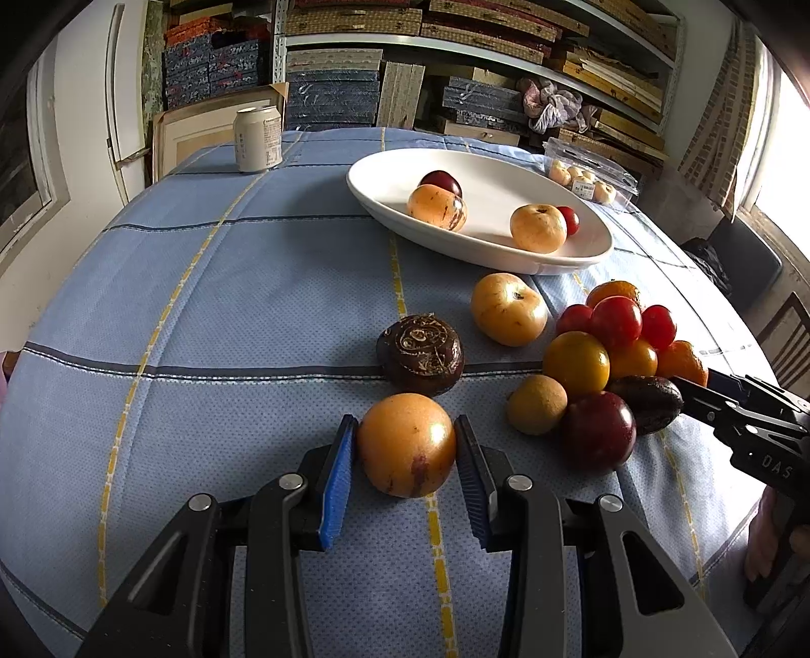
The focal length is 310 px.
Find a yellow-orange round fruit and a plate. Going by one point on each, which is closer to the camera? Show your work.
Yellow-orange round fruit: pixel (406, 437), depth ≈ 10.4 cm
Plate: pixel (383, 179), depth ≈ 28.4 cm
Compare the depths: 10.4 < 28.4
Closer: yellow-orange round fruit
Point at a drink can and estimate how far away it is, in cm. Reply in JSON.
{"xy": [257, 126], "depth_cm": 28.0}
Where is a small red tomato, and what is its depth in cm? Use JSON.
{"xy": [659, 327], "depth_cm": 14.2}
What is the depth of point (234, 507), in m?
0.07
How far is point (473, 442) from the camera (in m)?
0.10
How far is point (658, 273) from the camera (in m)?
0.29
